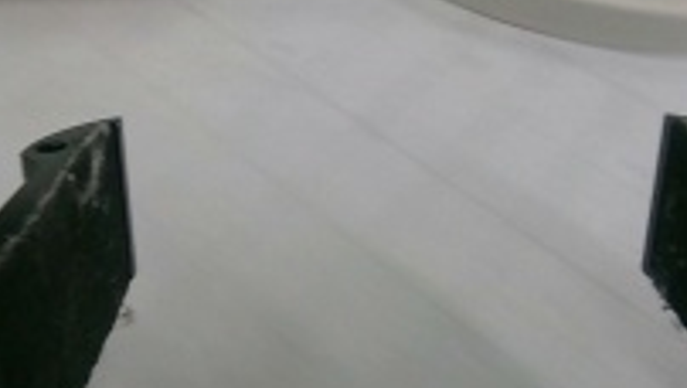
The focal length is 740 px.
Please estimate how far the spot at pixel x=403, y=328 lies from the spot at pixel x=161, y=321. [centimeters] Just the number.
4.3
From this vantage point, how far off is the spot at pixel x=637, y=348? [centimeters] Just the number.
13.5
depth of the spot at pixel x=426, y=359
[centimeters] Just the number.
13.2
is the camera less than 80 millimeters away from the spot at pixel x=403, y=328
no
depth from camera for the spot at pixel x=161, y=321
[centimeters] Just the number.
13.3
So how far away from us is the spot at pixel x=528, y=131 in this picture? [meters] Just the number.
0.162
